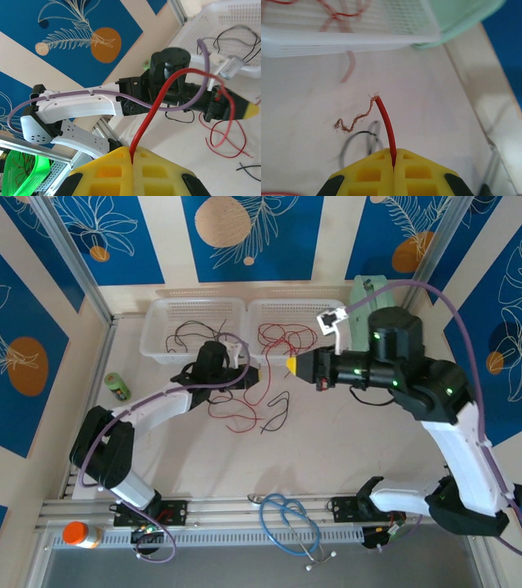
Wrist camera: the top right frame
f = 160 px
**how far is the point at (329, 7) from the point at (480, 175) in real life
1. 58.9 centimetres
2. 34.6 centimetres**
1.

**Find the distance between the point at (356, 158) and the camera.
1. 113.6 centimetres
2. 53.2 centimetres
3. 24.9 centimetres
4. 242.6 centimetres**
3.

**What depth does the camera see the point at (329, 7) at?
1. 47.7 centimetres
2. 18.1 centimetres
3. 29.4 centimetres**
3.

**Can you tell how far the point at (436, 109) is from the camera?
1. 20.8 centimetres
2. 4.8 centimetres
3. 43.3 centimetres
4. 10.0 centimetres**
3.

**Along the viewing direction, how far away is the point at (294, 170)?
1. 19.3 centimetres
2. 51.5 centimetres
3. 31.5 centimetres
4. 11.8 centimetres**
1.

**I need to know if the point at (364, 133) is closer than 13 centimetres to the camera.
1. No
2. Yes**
1.

